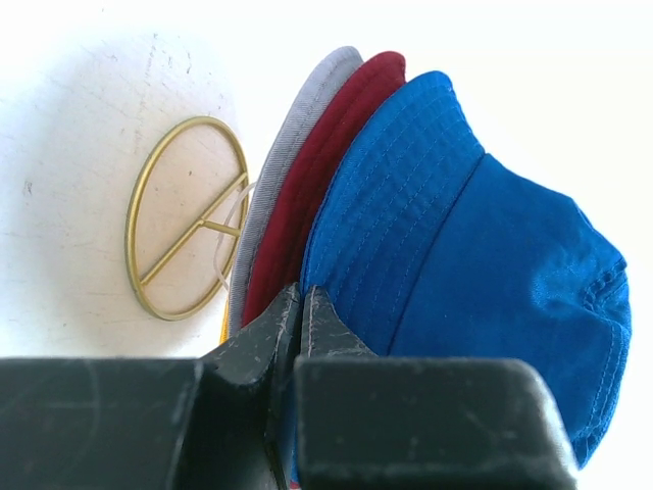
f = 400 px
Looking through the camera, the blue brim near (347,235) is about 6.2 inches away.
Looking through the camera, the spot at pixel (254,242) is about 5.9 inches away.
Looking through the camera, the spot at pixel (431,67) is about 28.2 inches away.
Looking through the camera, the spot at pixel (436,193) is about 7.2 inches away.
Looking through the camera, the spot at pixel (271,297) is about 6.0 inches away.
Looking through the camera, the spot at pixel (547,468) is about 1.1 inches away.
